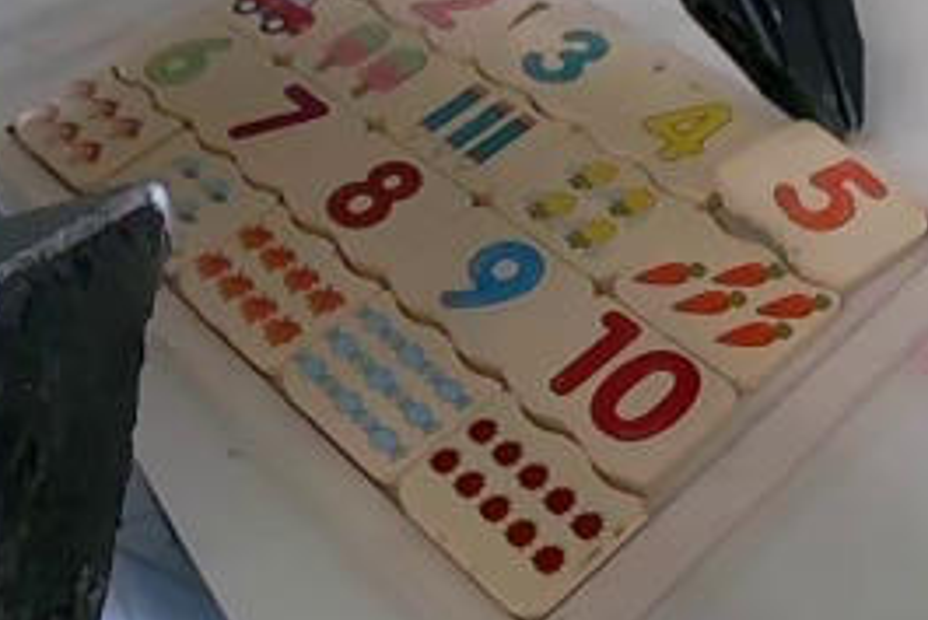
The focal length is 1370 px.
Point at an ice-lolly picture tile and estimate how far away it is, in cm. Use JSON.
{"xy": [513, 499], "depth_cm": 23.1}
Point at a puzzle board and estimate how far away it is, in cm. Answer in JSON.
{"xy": [527, 288], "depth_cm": 26.3}
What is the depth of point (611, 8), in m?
0.328
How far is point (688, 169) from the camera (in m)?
0.281
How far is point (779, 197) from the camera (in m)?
0.271
